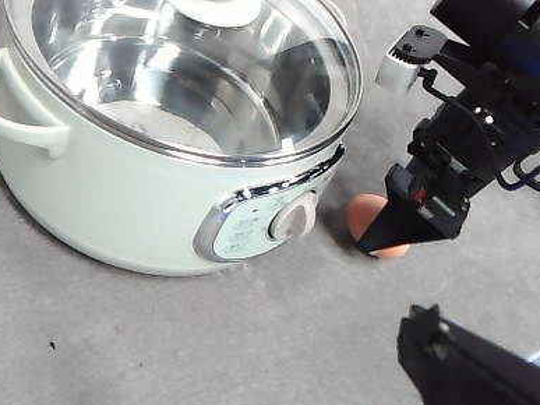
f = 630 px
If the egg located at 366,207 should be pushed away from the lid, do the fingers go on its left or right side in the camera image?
left
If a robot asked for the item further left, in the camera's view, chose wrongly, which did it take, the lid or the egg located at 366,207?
the egg
